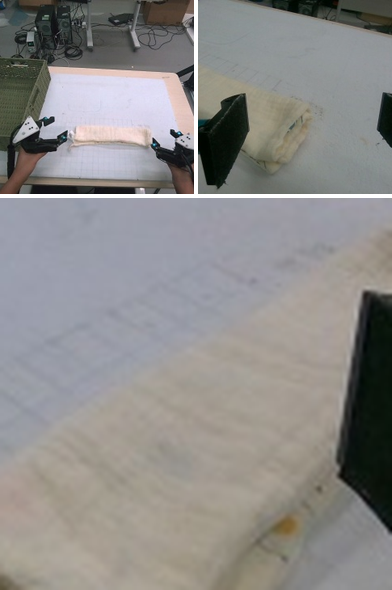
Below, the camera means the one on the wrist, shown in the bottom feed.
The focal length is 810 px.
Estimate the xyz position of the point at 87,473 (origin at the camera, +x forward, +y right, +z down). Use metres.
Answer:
(0.240, -0.032, 0.023)

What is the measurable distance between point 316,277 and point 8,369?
149 mm

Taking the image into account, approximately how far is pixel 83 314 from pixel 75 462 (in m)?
0.113

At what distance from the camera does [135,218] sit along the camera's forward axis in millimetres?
431

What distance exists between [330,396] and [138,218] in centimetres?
18.5

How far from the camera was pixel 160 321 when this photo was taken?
350 mm

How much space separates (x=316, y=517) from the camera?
27.6 cm

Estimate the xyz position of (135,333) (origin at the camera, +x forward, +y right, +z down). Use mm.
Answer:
(337, -25, -25)

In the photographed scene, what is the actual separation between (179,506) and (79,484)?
2.8cm

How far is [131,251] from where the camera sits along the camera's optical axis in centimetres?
39.7

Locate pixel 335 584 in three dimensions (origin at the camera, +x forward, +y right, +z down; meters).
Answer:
(0.256, 0.037, 0.053)

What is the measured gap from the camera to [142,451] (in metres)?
0.253

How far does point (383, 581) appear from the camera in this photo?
0.262 meters

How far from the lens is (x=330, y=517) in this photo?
0.915 ft

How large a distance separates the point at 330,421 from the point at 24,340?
0.117 metres

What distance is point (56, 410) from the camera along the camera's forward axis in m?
0.284

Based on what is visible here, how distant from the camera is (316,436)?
0.883ft
